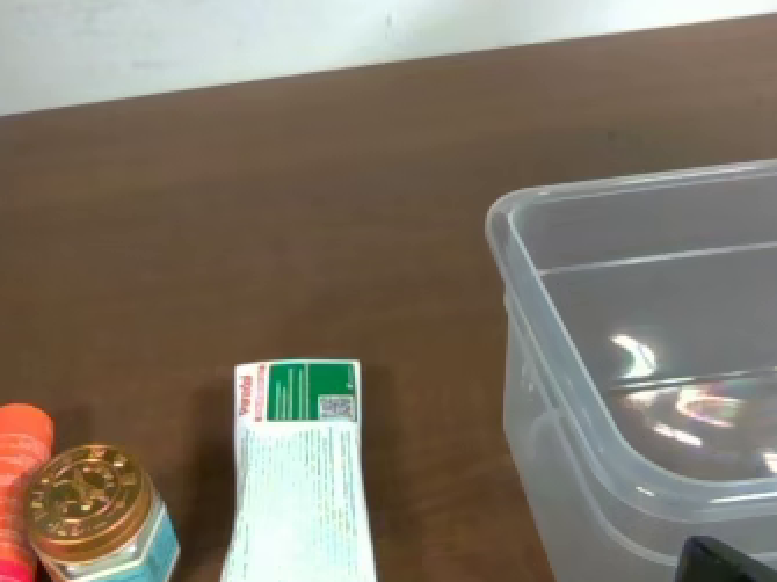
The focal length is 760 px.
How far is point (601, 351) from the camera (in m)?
0.307
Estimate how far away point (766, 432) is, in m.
0.291
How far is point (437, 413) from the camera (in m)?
0.316
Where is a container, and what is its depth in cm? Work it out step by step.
Pixel: (103, 534)
Edges: (45, 564), (161, 500)
Size in the image = sqrt((161 - 45)^2 + (564 - 500)^2) = 132 px
True size ≈ 4.0 cm
Depth = focal length * true size / size in the image = 760 * 4.0 / 132 = 23.0 cm
